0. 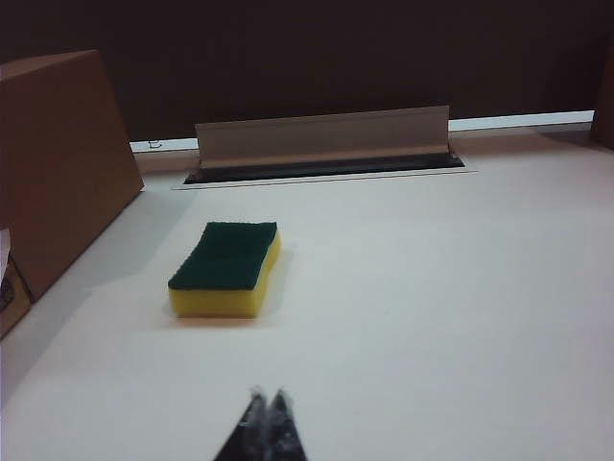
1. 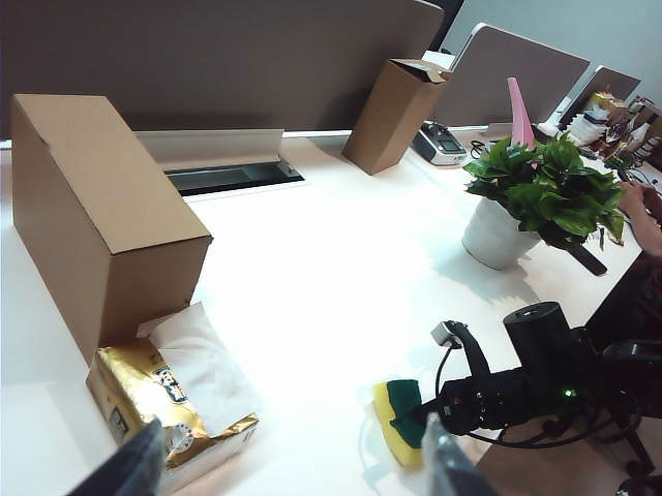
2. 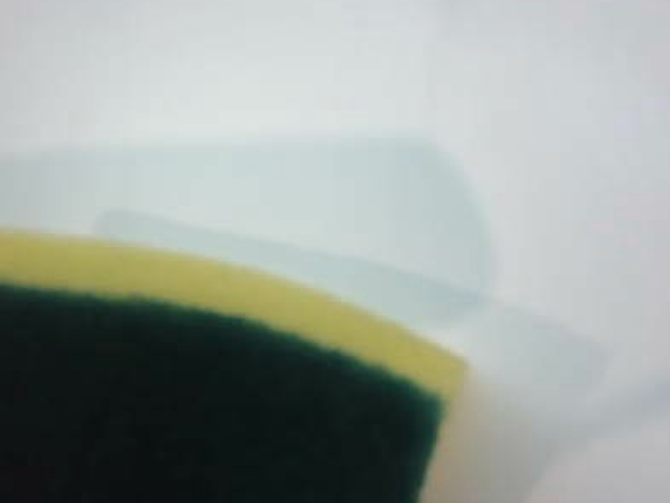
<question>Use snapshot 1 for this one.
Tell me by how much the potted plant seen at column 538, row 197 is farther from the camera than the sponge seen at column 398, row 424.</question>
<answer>288 mm behind.</answer>
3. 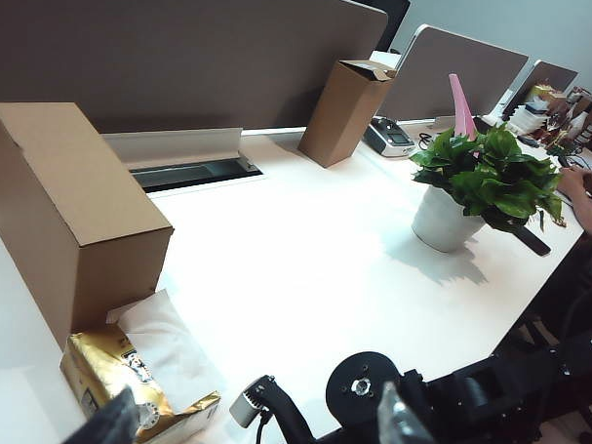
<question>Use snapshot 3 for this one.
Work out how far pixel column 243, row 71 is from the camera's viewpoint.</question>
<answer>It's roughly 907 mm from the lens.</answer>
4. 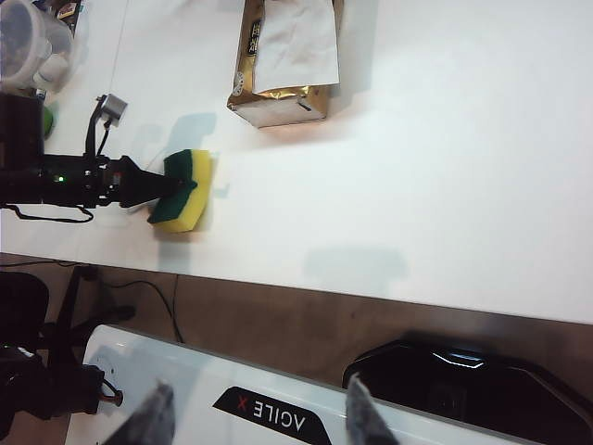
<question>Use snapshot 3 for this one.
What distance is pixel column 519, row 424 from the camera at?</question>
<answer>The camera is 341 mm from pixel column 519, row 424.</answer>
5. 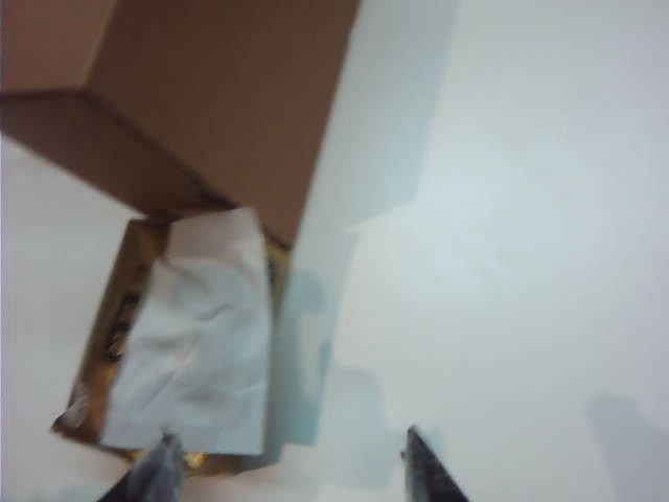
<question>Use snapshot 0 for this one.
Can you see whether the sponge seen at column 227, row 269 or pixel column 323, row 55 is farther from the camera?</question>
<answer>Pixel column 323, row 55.</answer>
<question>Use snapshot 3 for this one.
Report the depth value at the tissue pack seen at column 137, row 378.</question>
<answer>425 mm from the camera.</answer>
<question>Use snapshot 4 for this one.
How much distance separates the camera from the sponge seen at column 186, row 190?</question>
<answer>The camera is 519 mm from the sponge seen at column 186, row 190.</answer>
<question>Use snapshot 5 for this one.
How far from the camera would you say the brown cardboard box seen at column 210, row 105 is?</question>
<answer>The depth is 231 mm.</answer>
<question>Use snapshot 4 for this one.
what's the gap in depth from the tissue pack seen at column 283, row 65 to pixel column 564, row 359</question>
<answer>It's 489 mm farther away.</answer>
